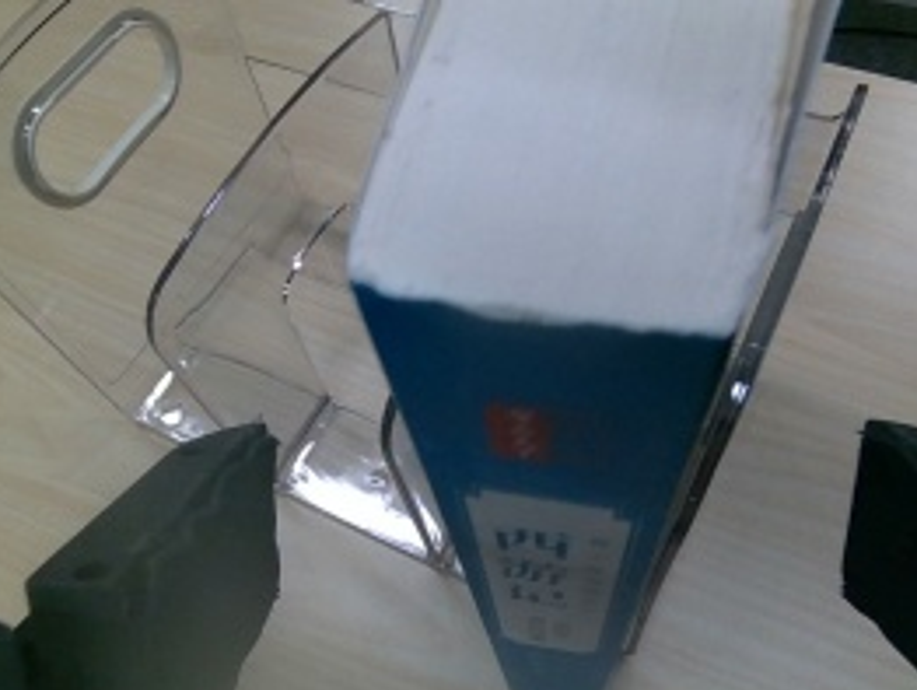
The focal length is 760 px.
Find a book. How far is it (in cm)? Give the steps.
Pixel: (561, 243)
Edges: (352, 245), (724, 369)
Apparent size = sqrt((724 - 352)^2 + (369 - 245)^2) = 392 px
Physical size: about 2.8 cm
Depth = focal length * physical size / apparent size = 760 * 2.8 / 392 = 5.4 cm
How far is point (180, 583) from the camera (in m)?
0.072
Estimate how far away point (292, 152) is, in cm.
24.3
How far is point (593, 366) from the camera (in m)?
0.057
